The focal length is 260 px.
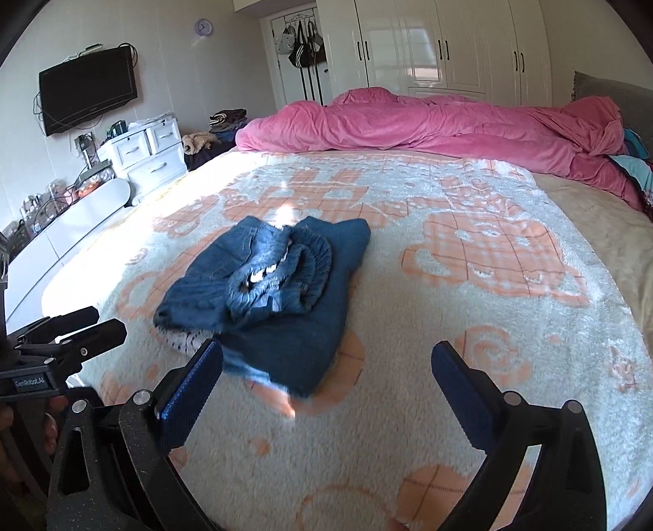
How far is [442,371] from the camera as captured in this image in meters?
0.093

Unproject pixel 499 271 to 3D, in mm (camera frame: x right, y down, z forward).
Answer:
(197, 6, 248)

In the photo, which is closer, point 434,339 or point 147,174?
point 434,339

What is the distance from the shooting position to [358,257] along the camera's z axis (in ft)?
0.934

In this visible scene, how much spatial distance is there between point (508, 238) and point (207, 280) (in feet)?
1.237

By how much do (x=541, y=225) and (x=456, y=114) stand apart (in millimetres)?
540

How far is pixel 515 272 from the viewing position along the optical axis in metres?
0.241

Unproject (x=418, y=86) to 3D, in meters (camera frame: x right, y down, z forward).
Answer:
(0.894, -1.750, 1.969)

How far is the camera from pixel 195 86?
173.4 cm

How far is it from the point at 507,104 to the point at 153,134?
2977 mm

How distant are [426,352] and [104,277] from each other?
539 millimetres

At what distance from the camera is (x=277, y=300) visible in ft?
0.710

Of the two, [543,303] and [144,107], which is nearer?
[543,303]

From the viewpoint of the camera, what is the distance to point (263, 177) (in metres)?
0.618

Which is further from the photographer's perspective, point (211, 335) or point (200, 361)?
point (211, 335)

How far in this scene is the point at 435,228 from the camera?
0.334 metres

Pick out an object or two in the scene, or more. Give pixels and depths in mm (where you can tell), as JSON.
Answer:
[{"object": "wall television", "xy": [89, 91]}, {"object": "pants", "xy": [279, 289], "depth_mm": 223}]

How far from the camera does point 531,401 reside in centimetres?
12.7
